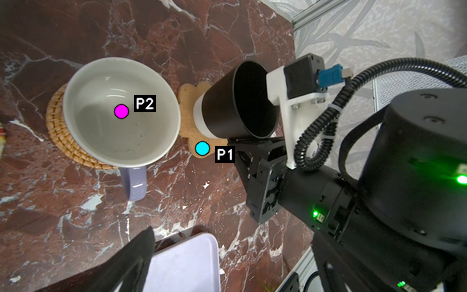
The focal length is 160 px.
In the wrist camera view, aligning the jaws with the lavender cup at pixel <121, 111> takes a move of 13.9 cm left and 3.0 cm up.
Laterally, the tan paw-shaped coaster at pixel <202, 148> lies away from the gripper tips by 5.1 cm left.
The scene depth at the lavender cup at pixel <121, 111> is 20.9 cm.
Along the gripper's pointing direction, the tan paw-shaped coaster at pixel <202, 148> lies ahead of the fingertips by 19.6 cm.
